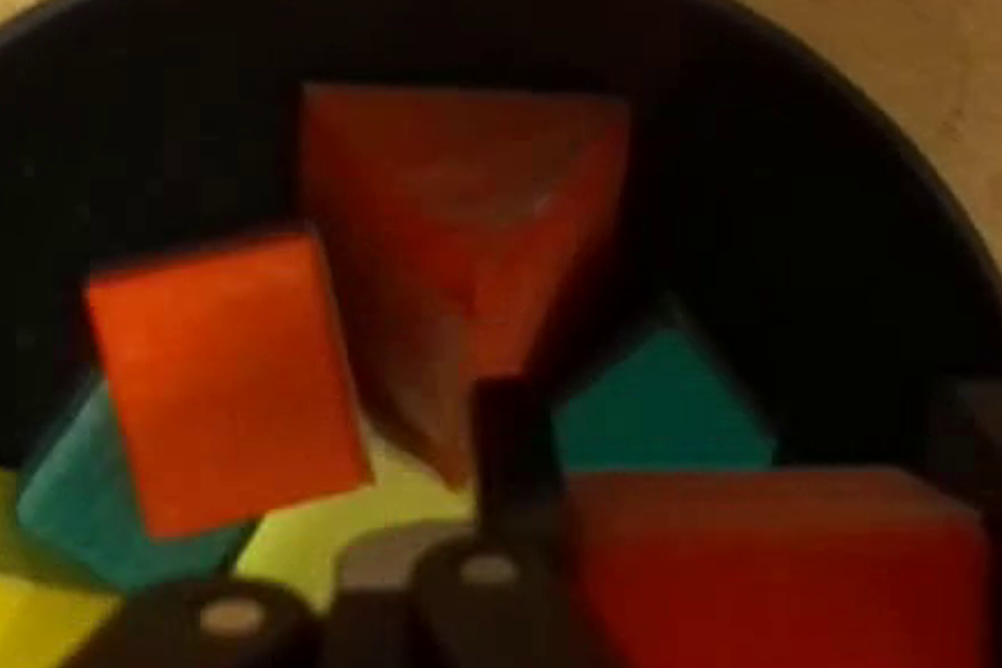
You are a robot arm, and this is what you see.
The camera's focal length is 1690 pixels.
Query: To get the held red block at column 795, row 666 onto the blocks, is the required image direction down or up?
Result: up
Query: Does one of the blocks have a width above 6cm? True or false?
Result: false
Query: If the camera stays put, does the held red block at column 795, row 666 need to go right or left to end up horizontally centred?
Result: left
